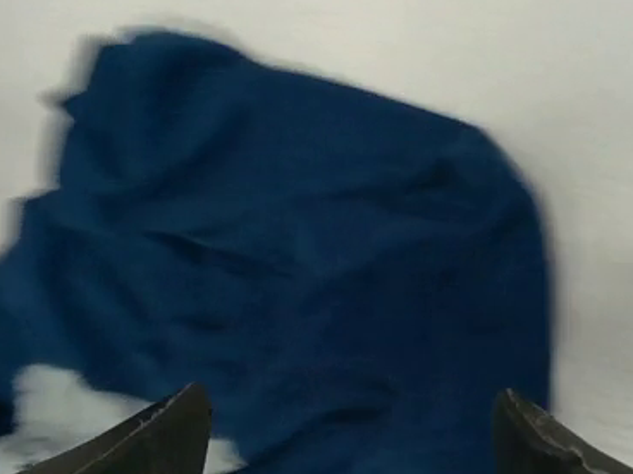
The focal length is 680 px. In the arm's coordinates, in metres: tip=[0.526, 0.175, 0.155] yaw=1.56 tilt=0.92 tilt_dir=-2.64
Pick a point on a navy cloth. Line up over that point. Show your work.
Navy cloth: at (313, 249)
Spot straight below the gripper: (546, 340)
Gap right in the picture: about -0.100 m
Gap up in the picture: about 0.034 m
Picture right, in the arm's axes = (cos(yaw), sin(yaw)) = (cos(1.56), sin(1.56)) = (0.011, 1.000)
Picture up, in the arm's axes = (-sin(yaw), cos(yaw)) = (-1.000, 0.011)
Move = gap right * picture right + gap up * picture up = -0.100 * (0.011, 1.000) + 0.034 * (-1.000, 0.011) = (-0.035, -0.100) m
Target = tip + move = (0.526, 0.175) + (-0.035, -0.100) = (0.491, 0.075) m
Length of the move = sqrt((-0.035)^2 + (-0.100)^2) = 0.106 m
Lined up before the move (within 0.02 m)? 0.106 >= 0.02, so no
